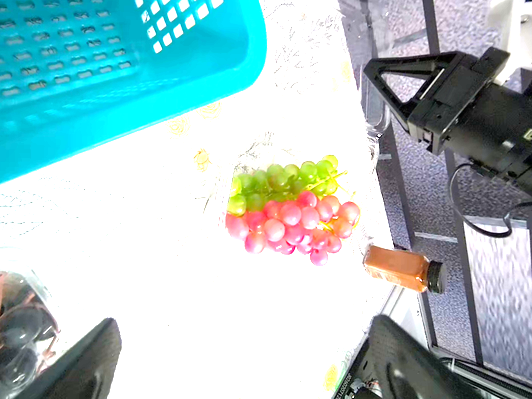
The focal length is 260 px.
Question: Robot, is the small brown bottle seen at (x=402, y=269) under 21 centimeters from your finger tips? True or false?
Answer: false

